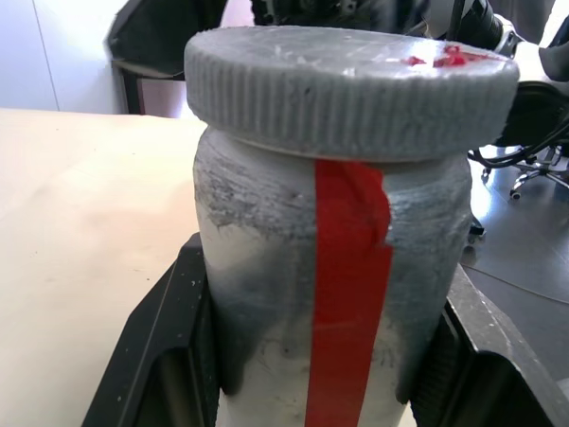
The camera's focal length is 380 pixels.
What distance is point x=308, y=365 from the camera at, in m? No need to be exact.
0.06 metres
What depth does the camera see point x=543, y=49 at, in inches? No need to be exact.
11 inches
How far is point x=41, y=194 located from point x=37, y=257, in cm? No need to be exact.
11 centimetres
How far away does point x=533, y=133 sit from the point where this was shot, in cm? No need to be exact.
30 centimetres
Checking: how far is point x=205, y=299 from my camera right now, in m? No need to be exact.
0.07 metres
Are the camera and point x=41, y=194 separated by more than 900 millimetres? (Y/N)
N
